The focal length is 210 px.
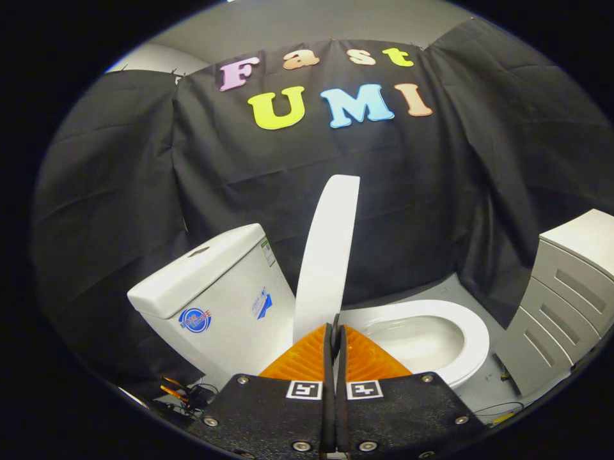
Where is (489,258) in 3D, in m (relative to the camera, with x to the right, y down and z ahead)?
(0.983, 0.179, 0.781)

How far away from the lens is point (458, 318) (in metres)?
0.328

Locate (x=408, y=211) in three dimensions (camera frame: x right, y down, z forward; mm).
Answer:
(549, -122, 1025)

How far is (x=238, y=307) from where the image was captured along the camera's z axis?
1.149 ft

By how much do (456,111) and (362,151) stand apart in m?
0.646

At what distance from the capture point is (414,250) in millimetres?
1079

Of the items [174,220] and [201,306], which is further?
[174,220]

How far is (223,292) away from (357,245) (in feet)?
2.893

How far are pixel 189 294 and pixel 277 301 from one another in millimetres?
256

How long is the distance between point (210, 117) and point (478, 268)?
188.7 cm

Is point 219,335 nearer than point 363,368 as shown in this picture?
No

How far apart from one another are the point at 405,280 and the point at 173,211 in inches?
56.94

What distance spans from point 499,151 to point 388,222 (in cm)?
76.6

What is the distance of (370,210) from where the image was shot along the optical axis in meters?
1.050

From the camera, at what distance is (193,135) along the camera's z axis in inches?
36.46

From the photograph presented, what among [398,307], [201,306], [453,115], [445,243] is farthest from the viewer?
[445,243]

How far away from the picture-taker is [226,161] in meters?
1.009

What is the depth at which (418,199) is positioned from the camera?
3.282 ft

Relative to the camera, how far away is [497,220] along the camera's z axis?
0.713 metres

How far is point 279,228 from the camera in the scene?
43.85 inches

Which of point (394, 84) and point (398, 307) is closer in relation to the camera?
point (398, 307)

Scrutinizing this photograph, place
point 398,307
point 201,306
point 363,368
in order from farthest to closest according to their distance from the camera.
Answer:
point 398,307 > point 201,306 > point 363,368

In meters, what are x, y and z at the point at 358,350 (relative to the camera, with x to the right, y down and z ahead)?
(0.027, 0.082, 0.099)
